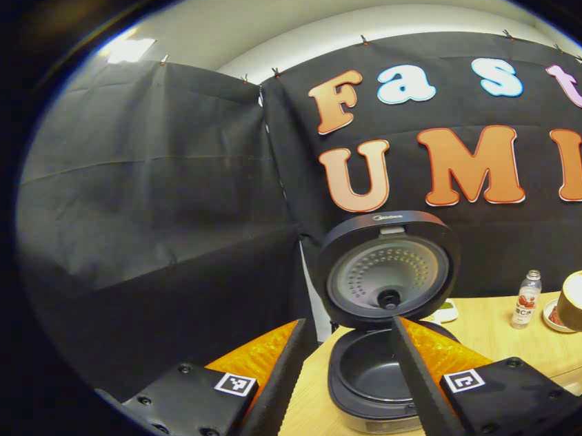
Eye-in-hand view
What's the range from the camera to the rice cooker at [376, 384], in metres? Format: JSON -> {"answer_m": 0.271}
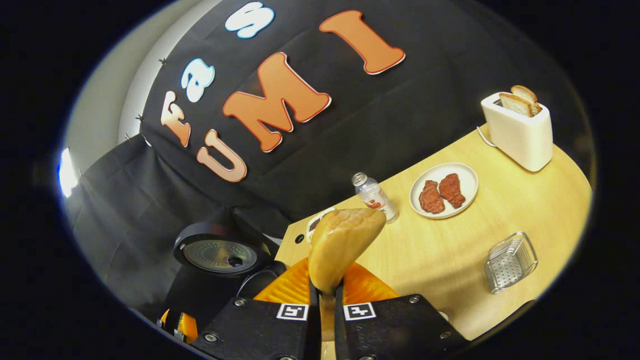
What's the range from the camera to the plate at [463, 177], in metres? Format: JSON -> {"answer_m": 0.385}
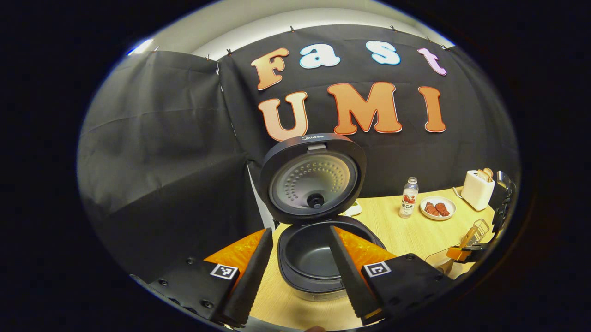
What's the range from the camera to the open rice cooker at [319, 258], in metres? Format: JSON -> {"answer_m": 0.325}
